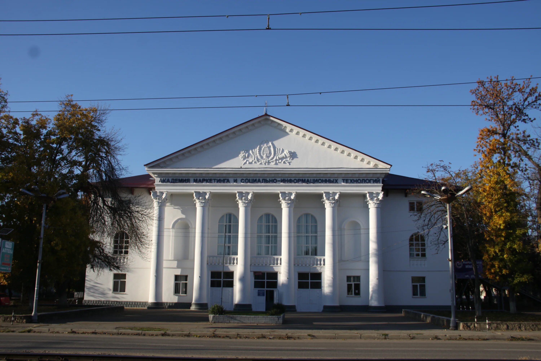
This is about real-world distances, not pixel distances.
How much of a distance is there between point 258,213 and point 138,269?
35.0 feet

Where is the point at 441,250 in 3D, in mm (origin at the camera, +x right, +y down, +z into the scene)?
(13629, 5548, 36625)

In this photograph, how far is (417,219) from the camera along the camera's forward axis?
3719cm

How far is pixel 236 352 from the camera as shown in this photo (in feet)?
46.0

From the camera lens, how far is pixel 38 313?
22422 mm

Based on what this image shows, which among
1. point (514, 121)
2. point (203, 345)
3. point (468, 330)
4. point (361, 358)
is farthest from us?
point (514, 121)

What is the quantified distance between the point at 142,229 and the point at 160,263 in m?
3.15

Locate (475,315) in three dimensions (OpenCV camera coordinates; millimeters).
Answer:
(12294, 8071, 27625)

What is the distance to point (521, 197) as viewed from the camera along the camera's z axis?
27.7 metres

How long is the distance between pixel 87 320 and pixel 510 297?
2412 cm

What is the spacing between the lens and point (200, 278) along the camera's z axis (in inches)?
1356

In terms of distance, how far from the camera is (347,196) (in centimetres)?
3703

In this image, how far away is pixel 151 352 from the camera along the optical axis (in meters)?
13.7

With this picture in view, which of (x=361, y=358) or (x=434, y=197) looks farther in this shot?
(x=434, y=197)

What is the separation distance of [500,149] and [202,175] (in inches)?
825

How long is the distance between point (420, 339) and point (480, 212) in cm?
1073

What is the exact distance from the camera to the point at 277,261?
35594 mm

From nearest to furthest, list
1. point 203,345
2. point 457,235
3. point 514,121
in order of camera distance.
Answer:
point 203,345 → point 514,121 → point 457,235

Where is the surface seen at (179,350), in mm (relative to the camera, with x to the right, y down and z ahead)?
(-2819, 5266, 14227)

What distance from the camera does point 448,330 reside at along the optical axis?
71.3 ft

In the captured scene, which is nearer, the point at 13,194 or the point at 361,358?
the point at 361,358

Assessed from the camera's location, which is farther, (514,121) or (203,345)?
(514,121)

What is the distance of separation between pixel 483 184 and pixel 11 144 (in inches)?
1058
